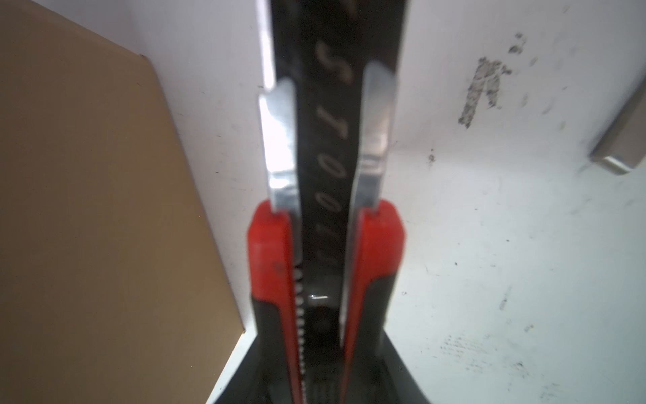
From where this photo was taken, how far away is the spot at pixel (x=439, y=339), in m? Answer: Roughly 0.201 meters from the viewpoint.
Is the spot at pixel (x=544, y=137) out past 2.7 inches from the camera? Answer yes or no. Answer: Yes.
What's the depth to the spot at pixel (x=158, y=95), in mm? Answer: Roughly 170 millimeters from the viewpoint.
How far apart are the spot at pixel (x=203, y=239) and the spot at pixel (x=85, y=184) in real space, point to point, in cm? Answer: I'd say 8.4 centimeters.
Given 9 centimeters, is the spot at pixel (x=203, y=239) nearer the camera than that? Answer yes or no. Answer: No.
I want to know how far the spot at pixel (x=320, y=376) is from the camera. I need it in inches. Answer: Around 2.5 inches.
